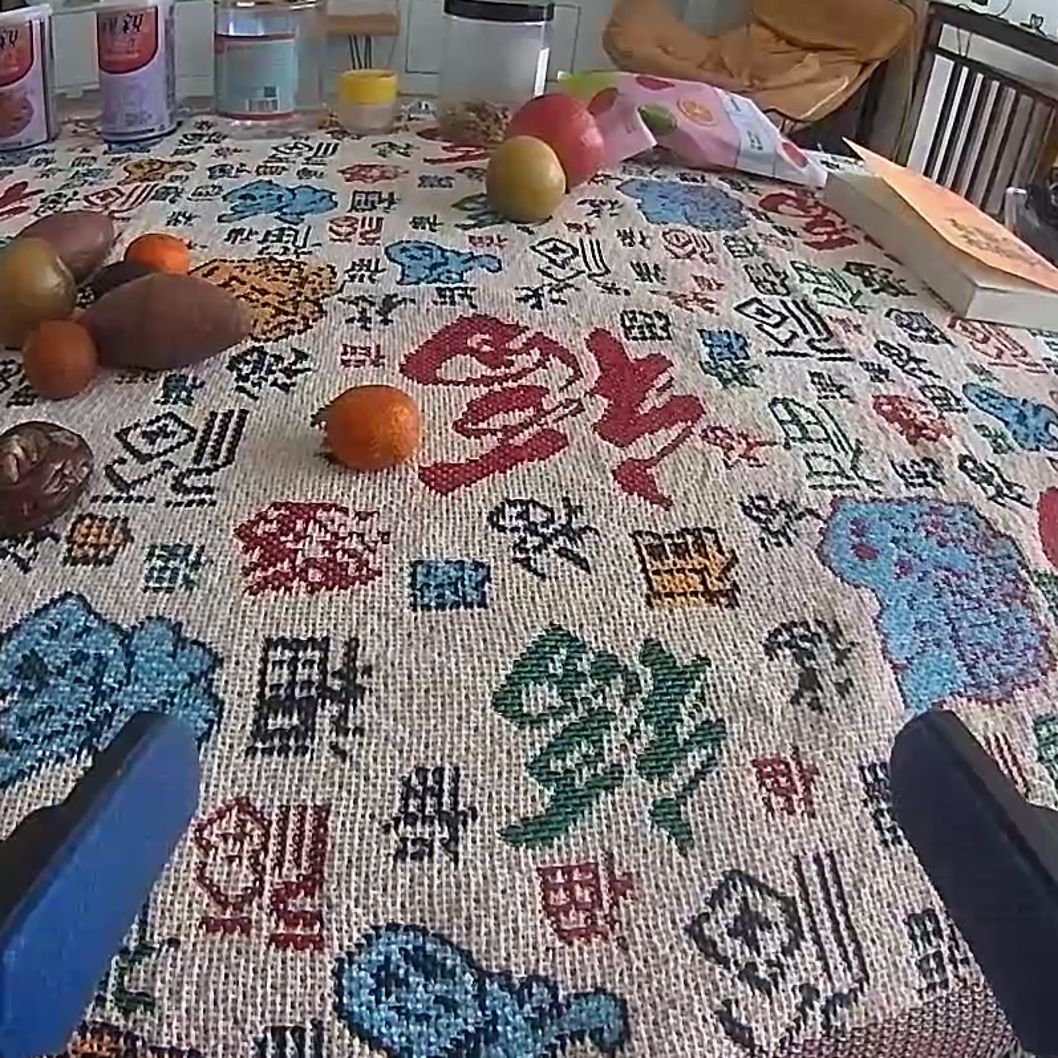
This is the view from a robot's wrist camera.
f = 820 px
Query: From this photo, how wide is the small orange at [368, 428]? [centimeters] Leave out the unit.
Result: 3.4
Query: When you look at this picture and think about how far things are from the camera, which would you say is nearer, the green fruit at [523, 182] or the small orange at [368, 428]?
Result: small orange
